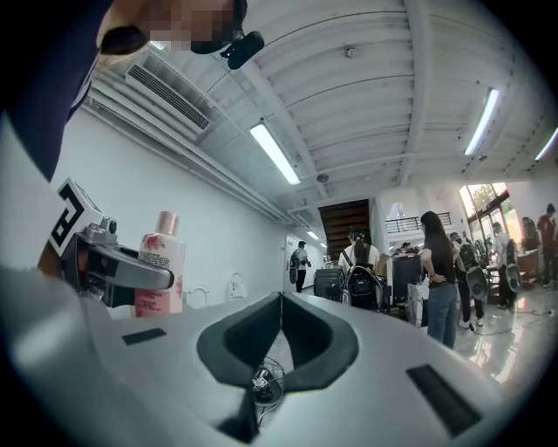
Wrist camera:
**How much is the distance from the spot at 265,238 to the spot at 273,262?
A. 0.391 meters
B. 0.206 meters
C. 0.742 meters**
C

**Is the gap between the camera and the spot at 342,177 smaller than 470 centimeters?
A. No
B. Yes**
B

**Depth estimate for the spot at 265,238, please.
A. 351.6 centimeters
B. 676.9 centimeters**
A

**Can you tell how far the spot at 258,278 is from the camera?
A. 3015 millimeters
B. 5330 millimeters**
A

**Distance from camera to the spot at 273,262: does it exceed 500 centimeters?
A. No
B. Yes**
A

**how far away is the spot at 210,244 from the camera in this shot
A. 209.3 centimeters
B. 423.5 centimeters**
A

